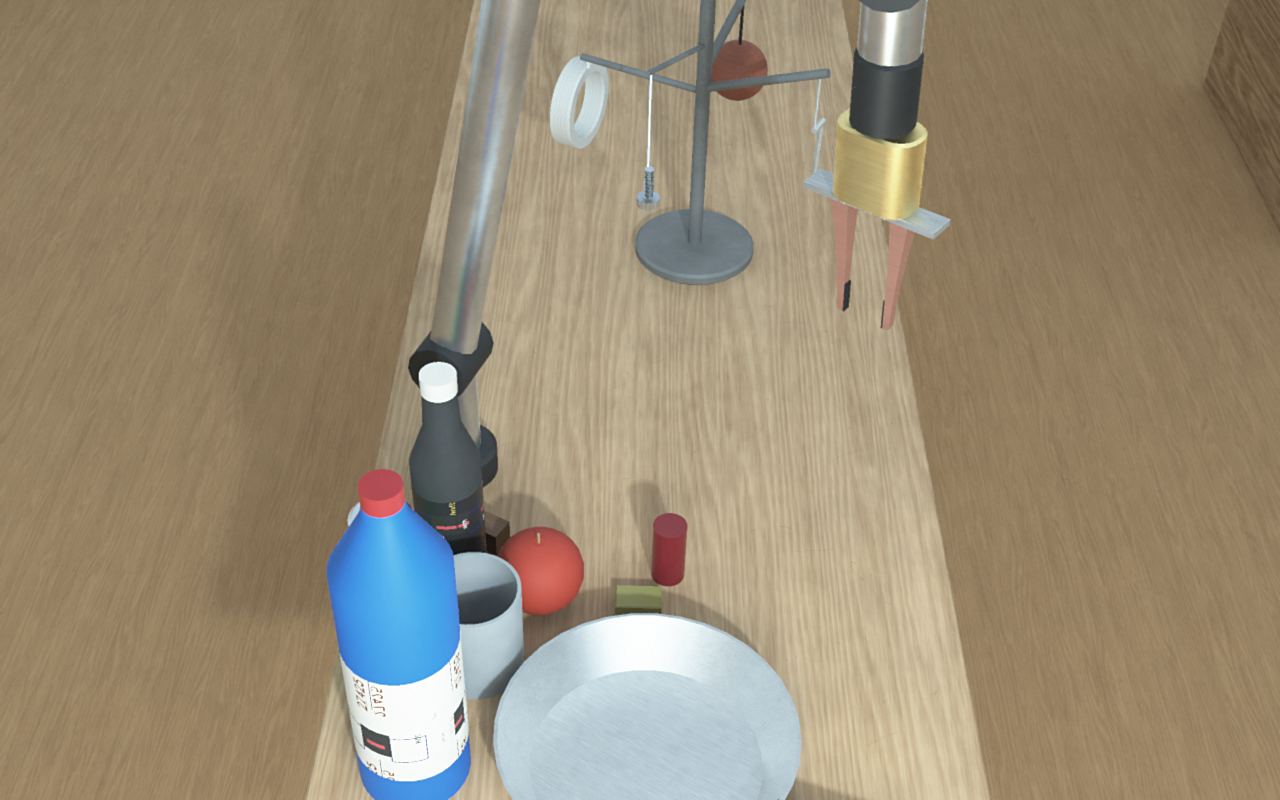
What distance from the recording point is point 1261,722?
201.9cm

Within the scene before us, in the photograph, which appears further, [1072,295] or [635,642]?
[1072,295]

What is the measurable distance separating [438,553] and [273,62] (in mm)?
2492

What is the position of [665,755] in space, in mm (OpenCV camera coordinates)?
(20, 285, 1211)

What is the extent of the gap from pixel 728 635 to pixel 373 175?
75.59 inches

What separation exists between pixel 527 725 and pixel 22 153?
88.07 inches

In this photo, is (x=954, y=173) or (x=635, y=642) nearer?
(x=635, y=642)

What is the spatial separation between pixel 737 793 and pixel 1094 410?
149.3 cm

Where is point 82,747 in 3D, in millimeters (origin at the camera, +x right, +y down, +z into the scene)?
(-718, 447, 1946)

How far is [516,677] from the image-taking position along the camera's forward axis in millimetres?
1215

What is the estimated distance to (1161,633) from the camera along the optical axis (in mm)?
2132

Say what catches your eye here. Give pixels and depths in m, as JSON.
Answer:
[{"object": "block", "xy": [638, 599], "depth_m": 1.322}]

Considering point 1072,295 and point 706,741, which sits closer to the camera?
point 706,741

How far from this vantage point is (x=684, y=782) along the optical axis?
1193mm

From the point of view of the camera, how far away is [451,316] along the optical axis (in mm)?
1302

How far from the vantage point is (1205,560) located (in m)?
2.239

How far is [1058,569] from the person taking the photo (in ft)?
7.280

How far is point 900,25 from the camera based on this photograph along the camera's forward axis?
3.234 feet
